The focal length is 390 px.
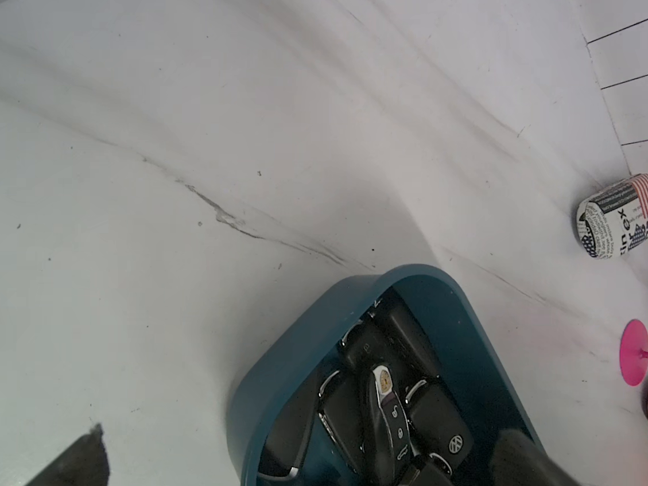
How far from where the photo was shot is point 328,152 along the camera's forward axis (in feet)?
0.858

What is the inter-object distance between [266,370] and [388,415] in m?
0.086

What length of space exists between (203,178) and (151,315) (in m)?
0.076

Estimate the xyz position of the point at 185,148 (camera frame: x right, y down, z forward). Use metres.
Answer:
(-0.078, -0.050, 0.208)

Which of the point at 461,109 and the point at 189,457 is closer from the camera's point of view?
the point at 189,457

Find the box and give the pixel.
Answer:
[242,422]

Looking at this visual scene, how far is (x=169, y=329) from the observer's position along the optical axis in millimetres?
206

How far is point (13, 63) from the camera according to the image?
0.539 feet

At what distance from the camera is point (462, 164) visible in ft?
1.117

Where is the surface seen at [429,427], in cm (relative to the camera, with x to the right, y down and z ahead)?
(6.9, 11.6, 27.1)

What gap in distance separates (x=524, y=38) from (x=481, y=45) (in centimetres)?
6.8

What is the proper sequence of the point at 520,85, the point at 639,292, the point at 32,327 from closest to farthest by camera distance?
the point at 32,327
the point at 520,85
the point at 639,292

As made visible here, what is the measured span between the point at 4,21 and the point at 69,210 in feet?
0.278

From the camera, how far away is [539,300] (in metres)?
0.406

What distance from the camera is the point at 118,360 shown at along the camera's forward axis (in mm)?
192

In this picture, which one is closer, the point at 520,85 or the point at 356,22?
the point at 356,22

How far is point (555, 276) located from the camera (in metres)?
0.422

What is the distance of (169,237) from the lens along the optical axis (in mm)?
205
